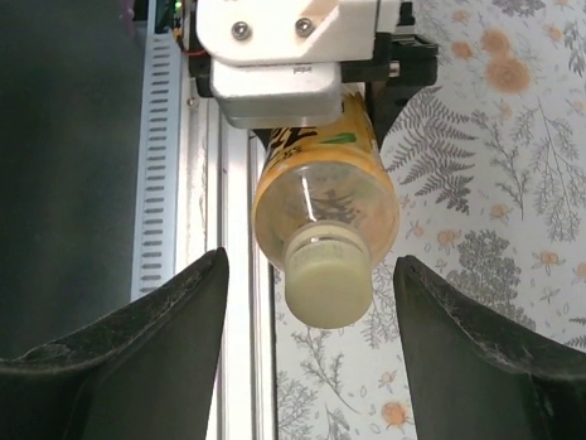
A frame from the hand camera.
In this image, which is closer: the surface at (88, 367) or the pale yellow cap located at (330, 279)? surface at (88, 367)
Is the surface at (487, 299) in excess of 80 centimeters from the lens? (Y/N) N
which one closer to camera, the surface at (270, 332) or the surface at (453, 299)? surface at (453, 299)
Which is the more distant of the surface at (293, 381) and the surface at (102, 150)? surface at (102, 150)
Camera distance of the surface at (151, 235) in cm? Roughly is fine. Leave out the unit. 48
